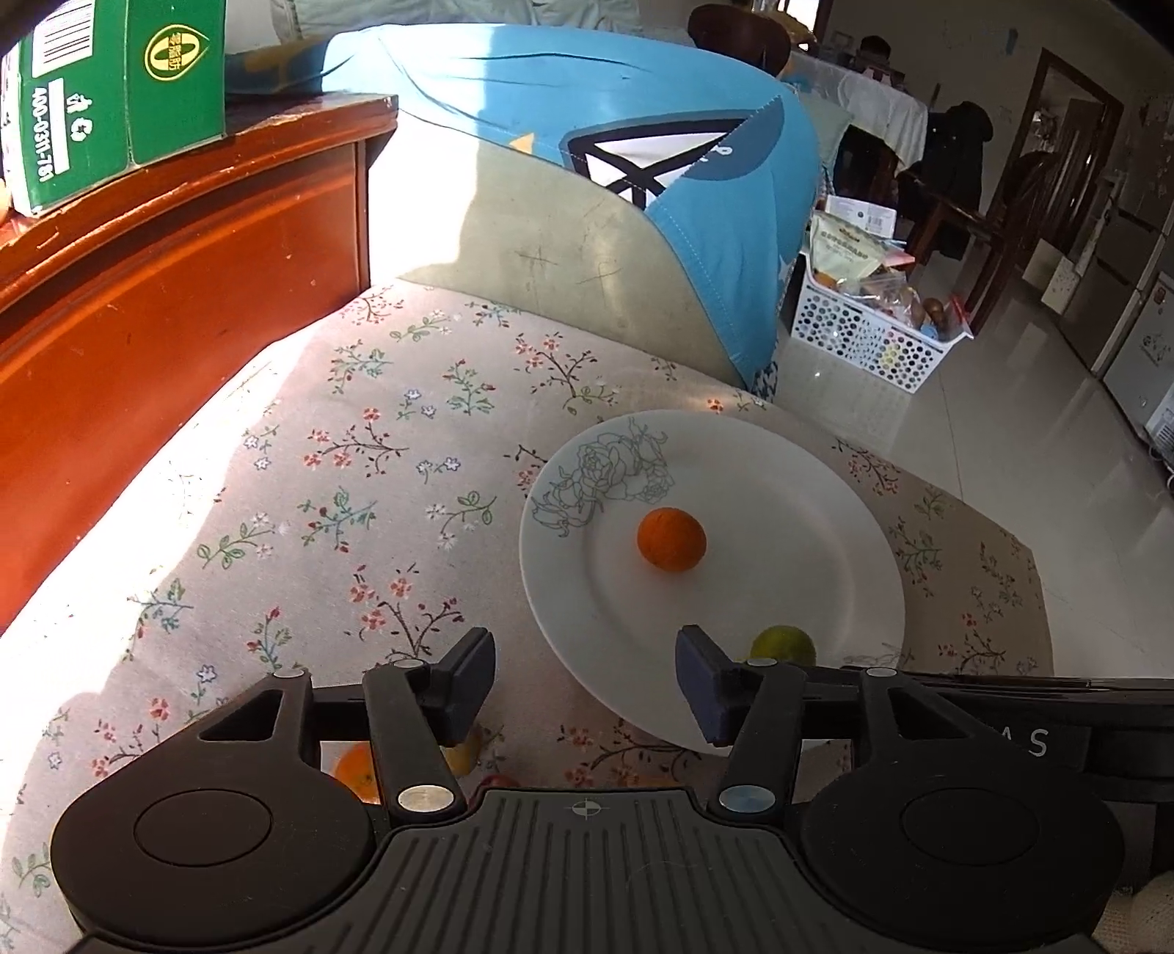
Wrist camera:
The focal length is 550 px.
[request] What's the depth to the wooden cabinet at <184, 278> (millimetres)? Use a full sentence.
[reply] The z-distance from the camera to the wooden cabinet at <184, 278> is 236 millimetres.
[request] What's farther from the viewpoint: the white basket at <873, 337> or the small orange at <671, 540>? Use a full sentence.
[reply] Between the white basket at <873, 337> and the small orange at <671, 540>, the one lying at greater depth is the white basket.
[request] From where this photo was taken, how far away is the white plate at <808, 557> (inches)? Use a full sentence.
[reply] From the lens, the white plate at <808, 557> is about 11.2 inches away.
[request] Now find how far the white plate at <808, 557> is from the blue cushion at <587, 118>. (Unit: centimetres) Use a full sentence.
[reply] The white plate at <808, 557> lies at a distance from the blue cushion at <587, 118> of about 29.7 centimetres.
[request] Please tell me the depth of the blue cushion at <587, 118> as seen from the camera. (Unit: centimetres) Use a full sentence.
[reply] The range from the camera to the blue cushion at <587, 118> is 28.1 centimetres.
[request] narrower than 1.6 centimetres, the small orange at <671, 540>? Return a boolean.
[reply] false
